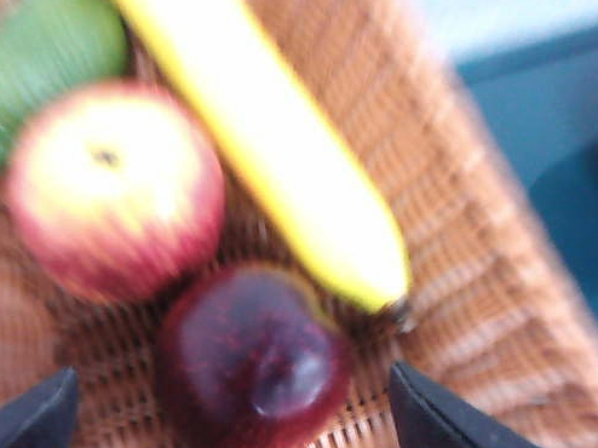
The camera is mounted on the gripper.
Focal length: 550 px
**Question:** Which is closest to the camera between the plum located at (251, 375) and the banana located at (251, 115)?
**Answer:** plum

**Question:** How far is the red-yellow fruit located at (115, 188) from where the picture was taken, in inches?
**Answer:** 6.4

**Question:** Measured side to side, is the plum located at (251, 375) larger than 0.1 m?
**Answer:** nope

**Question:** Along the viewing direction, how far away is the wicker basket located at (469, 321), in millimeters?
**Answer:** 184

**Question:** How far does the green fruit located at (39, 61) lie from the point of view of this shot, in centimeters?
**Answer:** 19.8

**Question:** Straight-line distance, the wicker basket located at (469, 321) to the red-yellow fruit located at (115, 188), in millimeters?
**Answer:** 123

